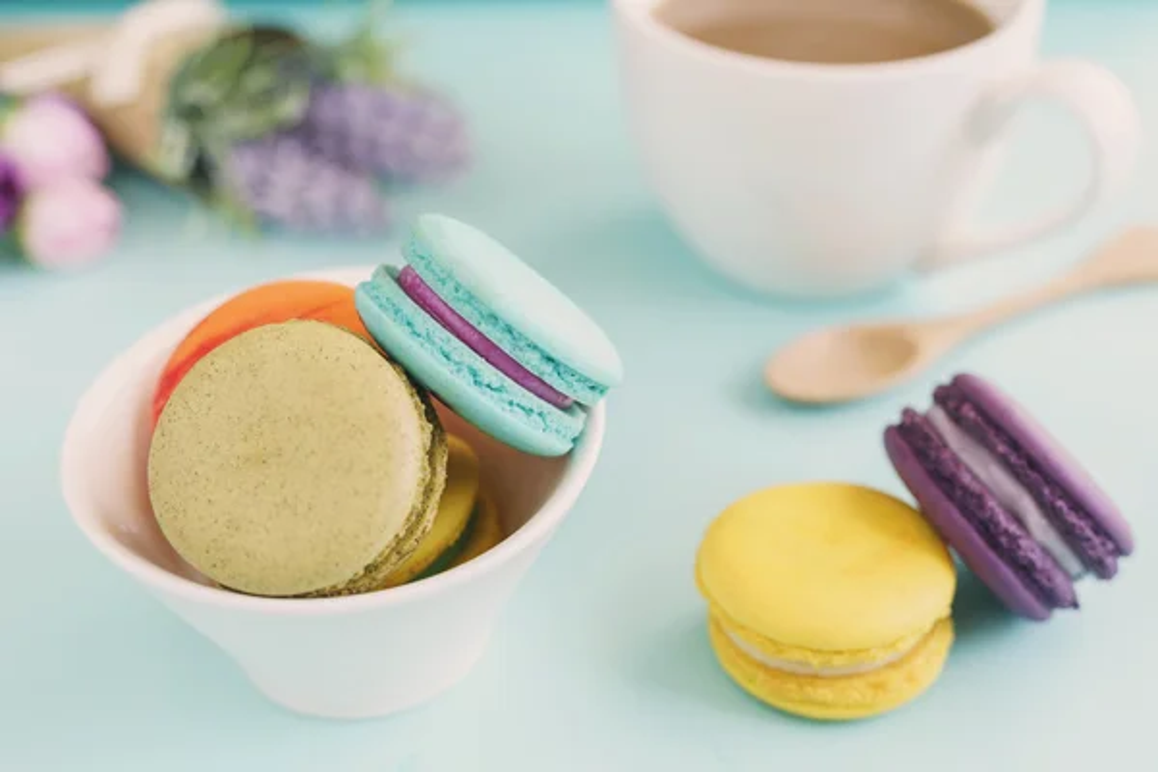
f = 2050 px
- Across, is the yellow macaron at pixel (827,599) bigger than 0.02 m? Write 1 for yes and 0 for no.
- 1
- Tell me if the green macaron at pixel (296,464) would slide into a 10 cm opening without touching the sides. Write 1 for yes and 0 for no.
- 1
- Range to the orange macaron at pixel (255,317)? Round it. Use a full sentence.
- The distance from the camera to the orange macaron at pixel (255,317) is 36 cm.
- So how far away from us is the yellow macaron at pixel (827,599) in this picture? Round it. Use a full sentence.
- The yellow macaron at pixel (827,599) sits 35 cm from the camera.
